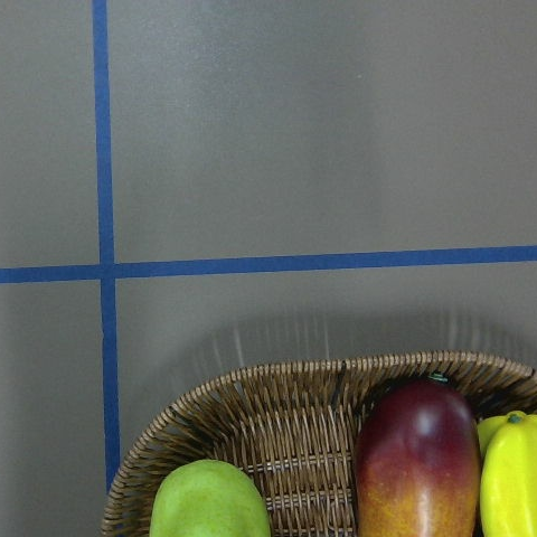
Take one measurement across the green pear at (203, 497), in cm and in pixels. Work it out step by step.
Physical span ≈ 6.0 cm
Endpoints: (156, 497), (261, 497)
Span in pixels = 261 - 156 = 105 px
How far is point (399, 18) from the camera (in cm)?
34.3
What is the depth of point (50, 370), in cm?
34.6
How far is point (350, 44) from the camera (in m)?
0.34
